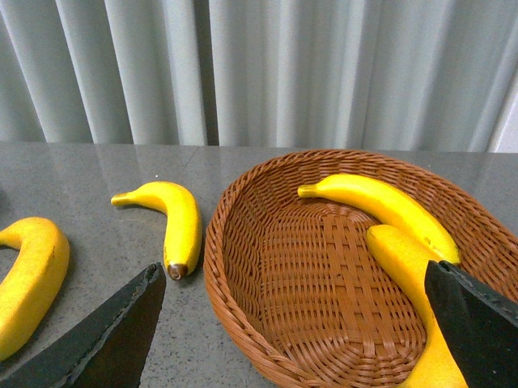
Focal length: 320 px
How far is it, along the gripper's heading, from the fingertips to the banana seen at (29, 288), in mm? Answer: 114 millimeters
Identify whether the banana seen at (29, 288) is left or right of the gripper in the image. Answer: left
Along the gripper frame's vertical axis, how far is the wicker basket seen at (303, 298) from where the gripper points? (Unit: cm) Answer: down: 14.7 centimeters
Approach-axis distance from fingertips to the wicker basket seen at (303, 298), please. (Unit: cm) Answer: 12.3 centimeters
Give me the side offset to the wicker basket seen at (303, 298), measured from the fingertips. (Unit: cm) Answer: right: 2.9 centimeters
